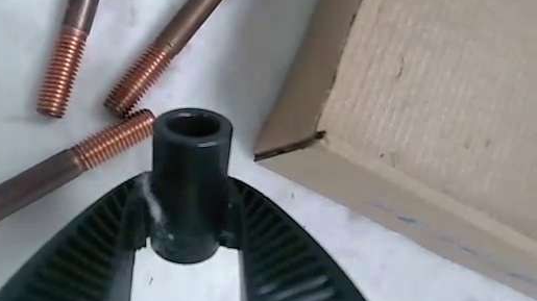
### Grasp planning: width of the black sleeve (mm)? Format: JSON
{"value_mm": 22}

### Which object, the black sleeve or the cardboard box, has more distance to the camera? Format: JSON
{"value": "cardboard box"}

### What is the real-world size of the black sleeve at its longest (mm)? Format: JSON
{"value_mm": 43}

